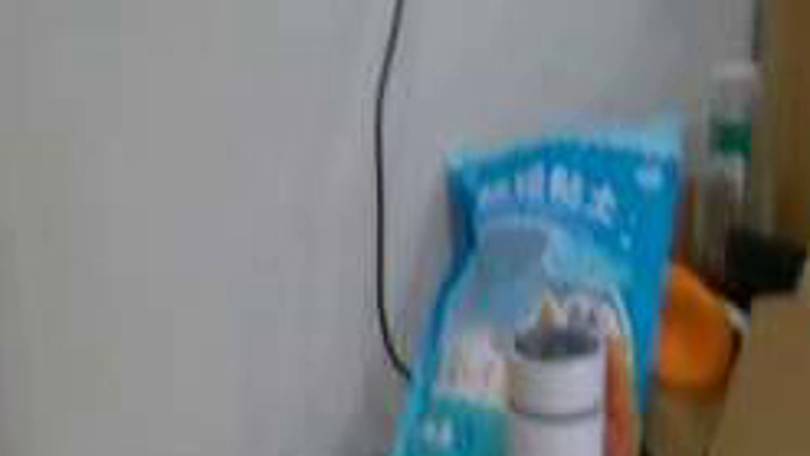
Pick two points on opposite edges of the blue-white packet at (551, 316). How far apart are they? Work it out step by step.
Physical size ≈ 17.4 cm
Edges: (438, 296), (658, 335)
Size in the image = √((658 − 438)² + (335 − 296)²) = 223 px
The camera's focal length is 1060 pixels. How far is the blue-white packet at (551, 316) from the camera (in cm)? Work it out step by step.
Depth = focal length × physical size ÷ size in the image = 1060 × 17.4 ÷ 223 = 82.7 cm
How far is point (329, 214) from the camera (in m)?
0.92
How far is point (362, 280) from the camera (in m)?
0.94
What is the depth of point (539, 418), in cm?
68.7
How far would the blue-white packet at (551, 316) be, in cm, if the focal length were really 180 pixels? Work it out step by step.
Depth = focal length × physical size ÷ size in the image = 180 × 17.4 ÷ 223 = 14.0 cm
